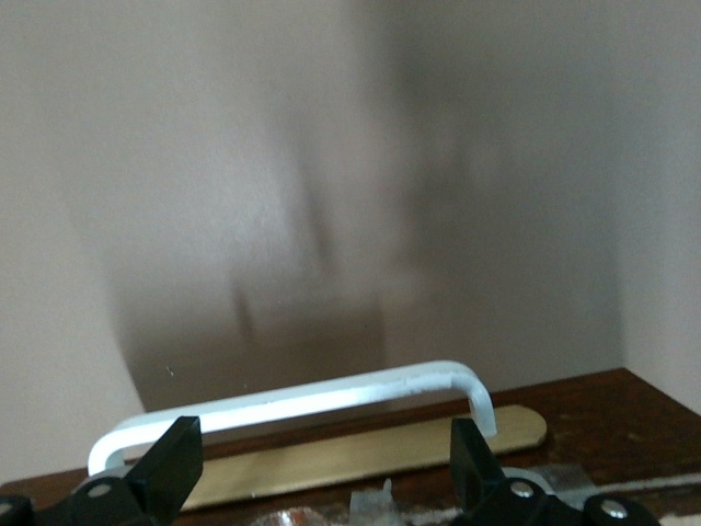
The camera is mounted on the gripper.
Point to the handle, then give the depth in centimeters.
(330, 398), 17 cm
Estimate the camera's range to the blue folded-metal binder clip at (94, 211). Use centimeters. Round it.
Not in this picture
